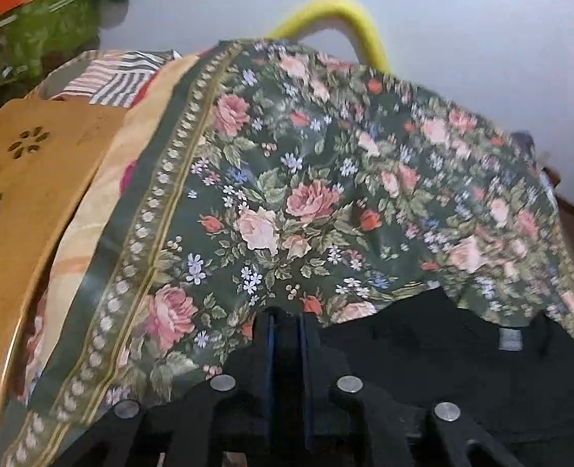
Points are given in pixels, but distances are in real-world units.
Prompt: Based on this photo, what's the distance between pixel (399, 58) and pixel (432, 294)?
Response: 1.176 m

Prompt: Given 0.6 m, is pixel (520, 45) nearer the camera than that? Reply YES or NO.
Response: NO

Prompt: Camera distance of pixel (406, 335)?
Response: 0.213 m

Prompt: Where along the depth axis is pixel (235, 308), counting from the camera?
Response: 0.309 m

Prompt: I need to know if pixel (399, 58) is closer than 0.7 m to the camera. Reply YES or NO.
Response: NO

